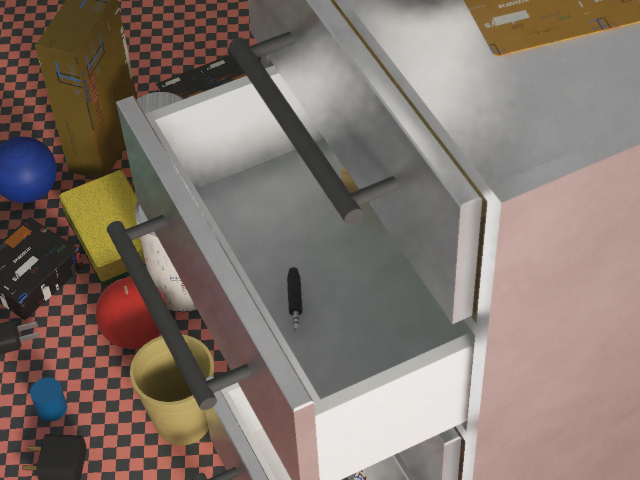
### Please determine how far apart the charger at 59,457 and the box at 87,82 are. Use a full sentence.
Measured in 3D, the distance from the charger at 59,457 to the box at 87,82 is 362 millimeters.

### camera to the cup at 170,386 distance pls
Use a full sentence.
The cup at 170,386 appears at a camera distance of 1242 millimeters.

### Out of the spot at 600,165 and the ball at 26,169, which one is the farther away? Use a full sentence.
Comparing how far the spot at 600,165 and the ball at 26,169 are from the camera, the farther is the ball at 26,169.

### Let me check the distance from the ball at 26,169 to the cup at 170,386. Use a full sentence.
Measured in 3D, the distance from the ball at 26,169 to the cup at 170,386 is 280 millimeters.

